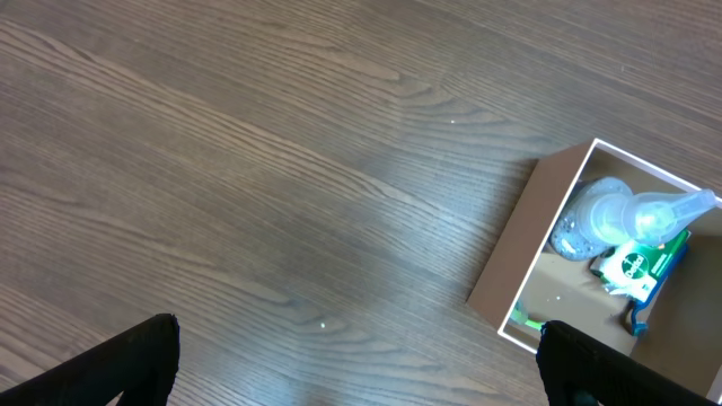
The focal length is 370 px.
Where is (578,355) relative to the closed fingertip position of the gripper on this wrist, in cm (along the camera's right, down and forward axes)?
(4.8, -0.1, -1.6)

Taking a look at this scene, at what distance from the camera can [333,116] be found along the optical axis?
419 mm

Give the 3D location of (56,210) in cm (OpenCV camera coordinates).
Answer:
(-35.5, 0.7, 42.1)

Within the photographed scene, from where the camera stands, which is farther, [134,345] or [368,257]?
[368,257]

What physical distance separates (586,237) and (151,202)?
0.442 metres

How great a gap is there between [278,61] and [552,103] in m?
0.318

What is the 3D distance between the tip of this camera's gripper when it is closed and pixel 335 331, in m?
0.331

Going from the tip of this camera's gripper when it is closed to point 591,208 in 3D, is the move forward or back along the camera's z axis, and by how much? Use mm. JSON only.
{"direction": "forward", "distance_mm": 191}

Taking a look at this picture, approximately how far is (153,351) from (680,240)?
0.475 metres

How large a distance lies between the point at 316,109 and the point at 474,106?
180 millimetres

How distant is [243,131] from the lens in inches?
16.55

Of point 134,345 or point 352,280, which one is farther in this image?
point 352,280

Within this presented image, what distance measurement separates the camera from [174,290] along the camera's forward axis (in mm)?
413

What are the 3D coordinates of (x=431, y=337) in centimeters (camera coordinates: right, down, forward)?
(7.6, 14.7, 40.5)

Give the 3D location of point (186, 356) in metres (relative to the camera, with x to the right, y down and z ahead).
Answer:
(-0.198, 0.172, 0.410)

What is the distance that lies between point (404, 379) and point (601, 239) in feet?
0.813

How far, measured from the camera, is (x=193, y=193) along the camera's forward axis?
16.45 inches

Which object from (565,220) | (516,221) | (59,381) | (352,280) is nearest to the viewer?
(59,381)

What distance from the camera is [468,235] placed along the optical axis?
0.409 meters

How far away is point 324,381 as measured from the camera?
1.327 feet

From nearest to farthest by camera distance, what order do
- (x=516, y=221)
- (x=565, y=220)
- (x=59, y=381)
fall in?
1. (x=59, y=381)
2. (x=565, y=220)
3. (x=516, y=221)

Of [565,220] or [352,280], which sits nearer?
[565,220]

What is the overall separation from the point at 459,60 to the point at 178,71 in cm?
32.7

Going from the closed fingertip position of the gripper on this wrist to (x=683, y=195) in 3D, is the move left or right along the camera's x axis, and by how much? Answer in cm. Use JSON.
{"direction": "right", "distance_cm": 21.6}

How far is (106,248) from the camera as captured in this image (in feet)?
1.370

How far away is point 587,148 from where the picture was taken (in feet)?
1.025

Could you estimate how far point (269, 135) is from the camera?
0.420 m
